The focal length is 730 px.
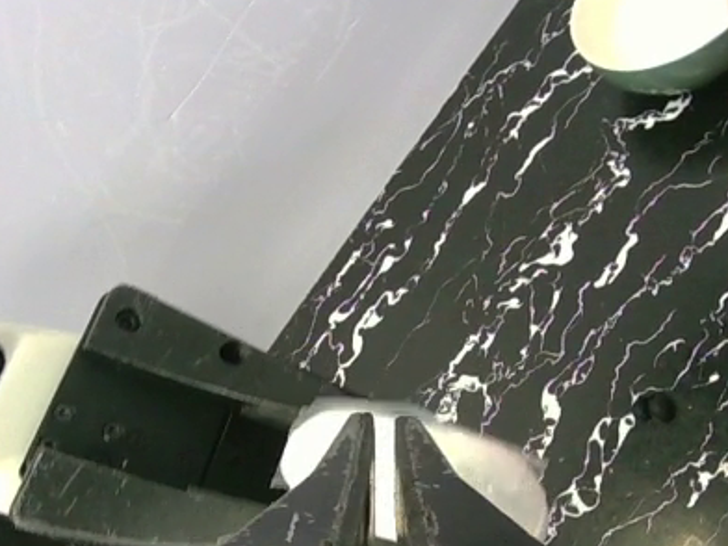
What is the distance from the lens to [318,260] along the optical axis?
32.19 inches

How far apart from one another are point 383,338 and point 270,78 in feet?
0.901

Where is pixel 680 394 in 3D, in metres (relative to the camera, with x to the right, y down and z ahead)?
(0.225, 0.086, 0.501)

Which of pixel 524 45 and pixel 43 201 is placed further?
pixel 524 45

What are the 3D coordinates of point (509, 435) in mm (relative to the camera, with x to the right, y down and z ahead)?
(117, 130, 570)

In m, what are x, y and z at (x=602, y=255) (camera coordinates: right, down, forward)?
(0.196, -0.014, 0.593)

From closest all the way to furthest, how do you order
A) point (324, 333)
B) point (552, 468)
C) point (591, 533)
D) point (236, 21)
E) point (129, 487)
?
point (129, 487), point (591, 533), point (552, 468), point (236, 21), point (324, 333)

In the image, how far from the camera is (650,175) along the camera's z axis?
1.963 feet

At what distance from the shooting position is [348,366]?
71.2 cm

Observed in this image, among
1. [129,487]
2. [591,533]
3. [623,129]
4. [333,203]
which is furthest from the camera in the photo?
[333,203]

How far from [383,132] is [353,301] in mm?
201

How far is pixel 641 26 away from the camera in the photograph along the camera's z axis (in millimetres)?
632

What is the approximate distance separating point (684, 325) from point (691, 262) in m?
0.052

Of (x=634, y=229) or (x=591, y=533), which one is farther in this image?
(x=634, y=229)

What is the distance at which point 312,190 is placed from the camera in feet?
2.629

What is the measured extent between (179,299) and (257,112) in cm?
20.9

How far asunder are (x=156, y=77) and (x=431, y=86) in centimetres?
29.7

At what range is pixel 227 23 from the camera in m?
0.681

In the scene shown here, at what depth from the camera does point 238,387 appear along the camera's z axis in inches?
8.30

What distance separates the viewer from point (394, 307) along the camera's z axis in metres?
0.709

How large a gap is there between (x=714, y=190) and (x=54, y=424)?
1.678ft

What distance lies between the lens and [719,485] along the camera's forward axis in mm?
459
